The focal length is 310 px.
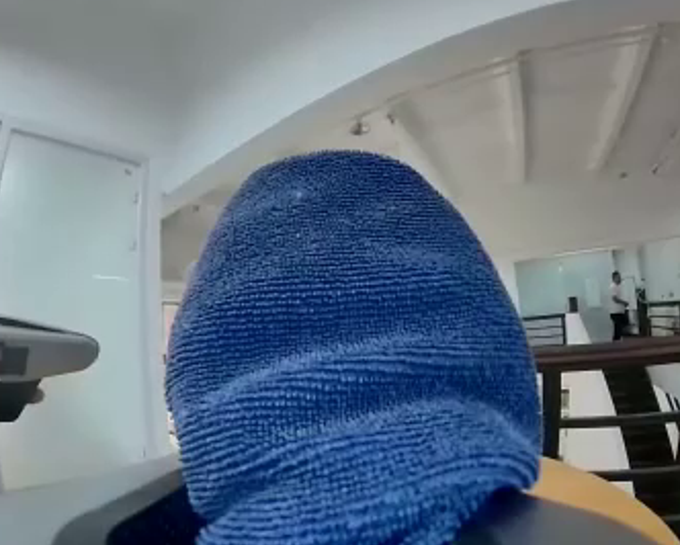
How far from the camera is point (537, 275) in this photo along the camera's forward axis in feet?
15.599

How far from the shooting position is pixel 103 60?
1.612m

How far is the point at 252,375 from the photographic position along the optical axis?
2.33 inches

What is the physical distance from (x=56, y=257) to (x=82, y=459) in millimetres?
1168

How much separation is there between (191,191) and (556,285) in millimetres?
5219

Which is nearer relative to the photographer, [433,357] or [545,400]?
[433,357]

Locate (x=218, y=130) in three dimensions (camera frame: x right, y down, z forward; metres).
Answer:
(-0.712, -0.884, 1.713)

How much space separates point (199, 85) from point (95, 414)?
7.597ft

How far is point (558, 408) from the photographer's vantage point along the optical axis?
0.807 m

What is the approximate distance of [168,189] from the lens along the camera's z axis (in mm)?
1895

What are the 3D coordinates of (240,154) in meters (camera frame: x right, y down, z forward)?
(-0.551, -0.688, 1.671)

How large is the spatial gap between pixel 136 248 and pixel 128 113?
100.7 centimetres

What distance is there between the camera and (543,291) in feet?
15.324

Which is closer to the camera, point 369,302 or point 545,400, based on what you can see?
point 369,302

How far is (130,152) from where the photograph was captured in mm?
1725

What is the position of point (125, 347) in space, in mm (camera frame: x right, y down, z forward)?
(-1256, 435, 1522)

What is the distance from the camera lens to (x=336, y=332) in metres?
0.067

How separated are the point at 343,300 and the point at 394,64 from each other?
1.416 m

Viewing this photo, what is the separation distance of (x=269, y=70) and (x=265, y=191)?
188.2cm

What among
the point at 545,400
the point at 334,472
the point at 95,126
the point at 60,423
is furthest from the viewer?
the point at 95,126

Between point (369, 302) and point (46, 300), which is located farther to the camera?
point (46, 300)

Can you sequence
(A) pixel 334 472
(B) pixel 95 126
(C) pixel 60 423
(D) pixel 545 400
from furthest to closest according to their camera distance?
1. (B) pixel 95 126
2. (C) pixel 60 423
3. (D) pixel 545 400
4. (A) pixel 334 472

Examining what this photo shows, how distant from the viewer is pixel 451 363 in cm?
6.6
